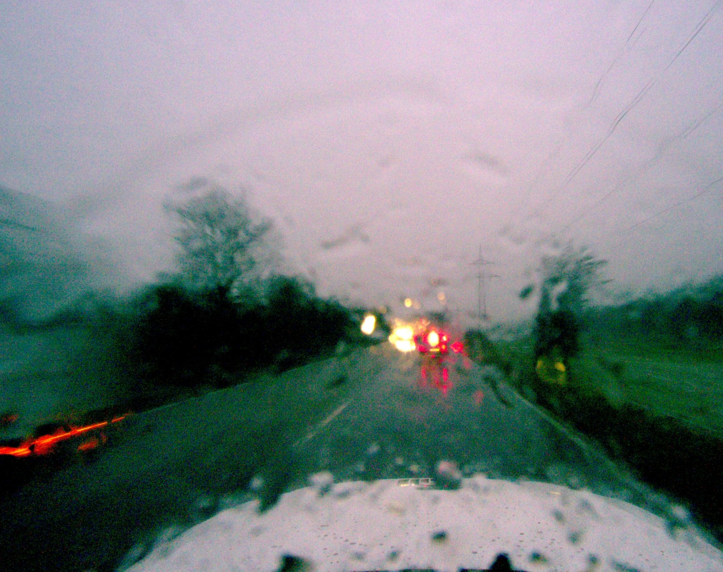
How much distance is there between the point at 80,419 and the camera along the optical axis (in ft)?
12.7

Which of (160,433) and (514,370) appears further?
(514,370)

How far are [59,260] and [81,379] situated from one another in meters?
1.03

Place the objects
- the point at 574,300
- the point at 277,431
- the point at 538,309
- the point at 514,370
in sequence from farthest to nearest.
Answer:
the point at 538,309, the point at 574,300, the point at 514,370, the point at 277,431

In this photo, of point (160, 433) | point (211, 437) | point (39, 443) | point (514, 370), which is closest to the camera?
point (39, 443)

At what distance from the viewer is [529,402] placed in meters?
7.81

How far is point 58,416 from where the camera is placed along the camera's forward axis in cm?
363

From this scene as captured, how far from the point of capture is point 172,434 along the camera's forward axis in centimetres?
522

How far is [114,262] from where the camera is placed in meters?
4.48

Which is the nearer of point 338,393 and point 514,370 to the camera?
point 338,393

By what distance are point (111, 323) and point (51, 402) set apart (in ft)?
2.98

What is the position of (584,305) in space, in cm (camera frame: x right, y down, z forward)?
(1010, 83, 1648)

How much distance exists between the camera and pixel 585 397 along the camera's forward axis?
7.16m

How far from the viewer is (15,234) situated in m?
3.60

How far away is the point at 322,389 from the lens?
10.4 metres

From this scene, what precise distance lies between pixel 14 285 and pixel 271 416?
4740 mm

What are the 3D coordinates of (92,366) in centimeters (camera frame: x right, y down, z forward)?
(-238, 75, 402)

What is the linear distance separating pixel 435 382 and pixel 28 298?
18.4 meters

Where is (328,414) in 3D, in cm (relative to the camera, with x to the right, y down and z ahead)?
(-53, 230, 720)

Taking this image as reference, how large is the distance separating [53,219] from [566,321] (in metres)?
18.7

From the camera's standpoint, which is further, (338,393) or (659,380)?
(659,380)

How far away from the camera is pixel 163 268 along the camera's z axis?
521cm

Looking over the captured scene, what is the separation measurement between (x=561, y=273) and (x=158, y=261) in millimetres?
18656
